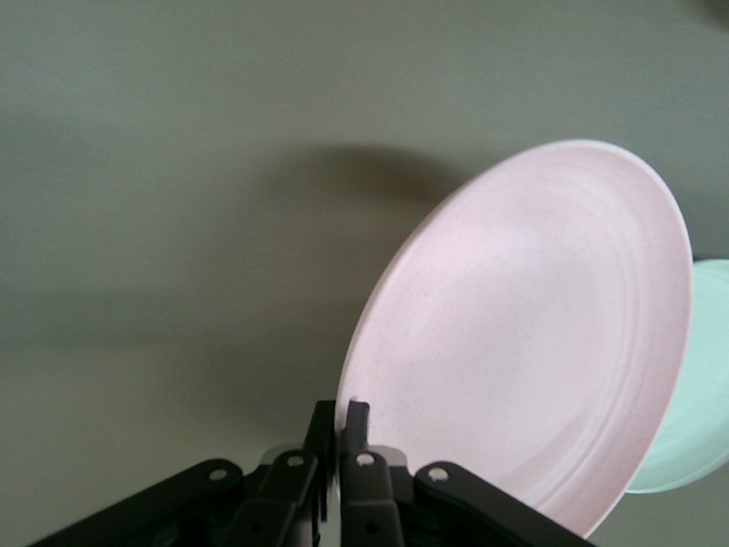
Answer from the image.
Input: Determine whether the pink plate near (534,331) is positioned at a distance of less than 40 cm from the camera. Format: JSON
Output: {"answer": true}
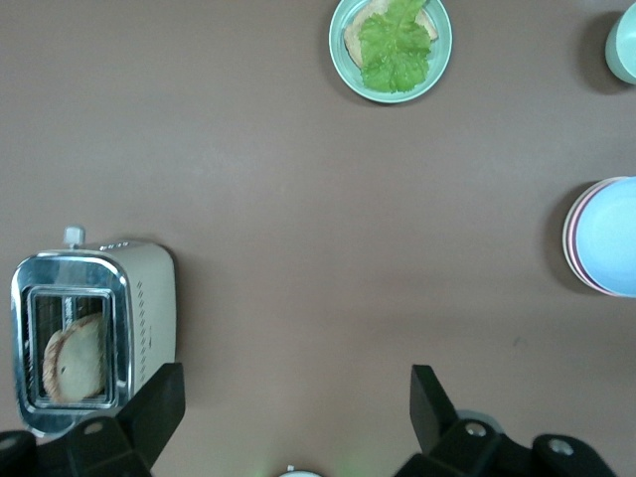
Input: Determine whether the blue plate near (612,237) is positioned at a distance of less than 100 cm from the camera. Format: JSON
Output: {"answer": true}
